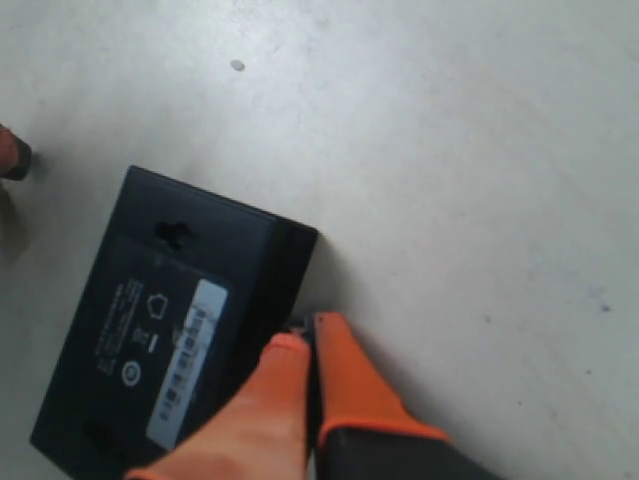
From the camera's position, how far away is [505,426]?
4.29 inches

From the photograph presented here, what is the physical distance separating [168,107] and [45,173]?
6.2 centimetres

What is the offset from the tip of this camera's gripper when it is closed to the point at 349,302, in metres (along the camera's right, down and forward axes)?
(0.009, -0.010, 0.009)

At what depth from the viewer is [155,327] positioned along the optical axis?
12.2 centimetres

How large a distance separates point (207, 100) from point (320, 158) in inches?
1.93

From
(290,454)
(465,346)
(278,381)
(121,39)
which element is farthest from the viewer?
(121,39)

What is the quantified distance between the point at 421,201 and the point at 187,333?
66mm

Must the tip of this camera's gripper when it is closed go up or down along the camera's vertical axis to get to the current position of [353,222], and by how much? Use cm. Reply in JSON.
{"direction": "up", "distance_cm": 3.1}

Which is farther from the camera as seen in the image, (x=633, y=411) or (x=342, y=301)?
(x=342, y=301)

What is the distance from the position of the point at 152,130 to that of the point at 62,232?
0.052m

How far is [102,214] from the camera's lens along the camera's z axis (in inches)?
6.90

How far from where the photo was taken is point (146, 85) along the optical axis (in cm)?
17.8

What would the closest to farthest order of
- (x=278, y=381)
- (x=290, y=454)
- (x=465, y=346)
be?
(x=290, y=454) → (x=278, y=381) → (x=465, y=346)

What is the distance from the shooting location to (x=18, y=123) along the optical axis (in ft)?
0.677

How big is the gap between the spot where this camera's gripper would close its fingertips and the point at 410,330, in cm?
2.4

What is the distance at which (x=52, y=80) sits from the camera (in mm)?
202

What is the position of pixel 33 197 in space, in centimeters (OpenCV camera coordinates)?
(-11.1, -0.8, 19.3)

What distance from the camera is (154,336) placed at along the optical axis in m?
0.121

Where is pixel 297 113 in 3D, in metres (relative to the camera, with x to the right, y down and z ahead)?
(-0.007, -0.031, 0.148)

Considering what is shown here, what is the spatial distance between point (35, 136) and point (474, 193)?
17.3cm

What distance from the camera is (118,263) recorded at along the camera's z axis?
0.429ft

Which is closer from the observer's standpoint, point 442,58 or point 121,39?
point 442,58

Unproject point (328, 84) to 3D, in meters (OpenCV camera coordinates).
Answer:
(0.003, -0.039, 0.145)

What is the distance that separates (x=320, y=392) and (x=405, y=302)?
38 mm

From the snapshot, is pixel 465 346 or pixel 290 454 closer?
pixel 290 454

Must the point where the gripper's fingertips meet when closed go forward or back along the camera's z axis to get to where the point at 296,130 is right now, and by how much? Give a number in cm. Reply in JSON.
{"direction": "forward", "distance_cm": 2.7}

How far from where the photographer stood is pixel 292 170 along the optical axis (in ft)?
0.474
